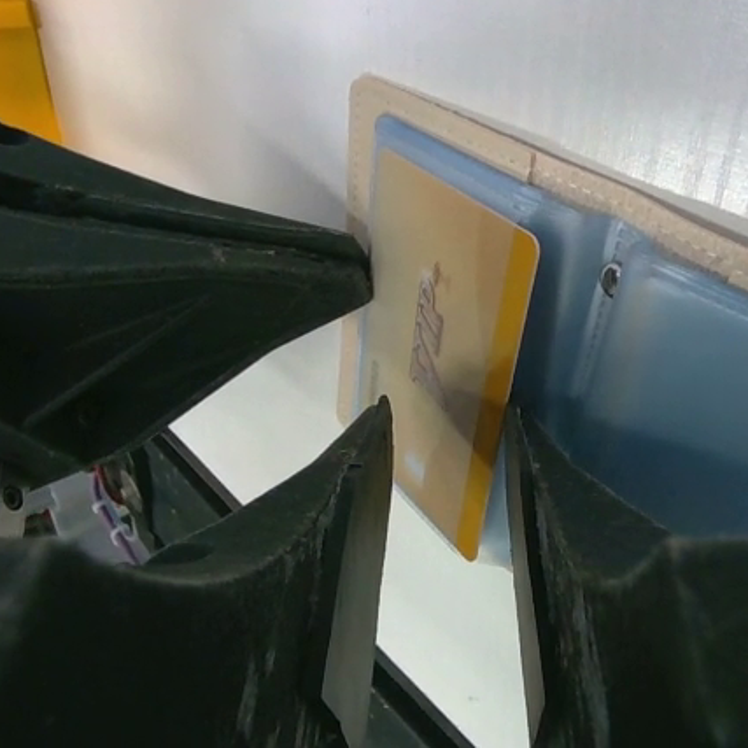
left or right the card holder at (734, 416) ... right
range to the gold card at (454, 261) ... 15 cm
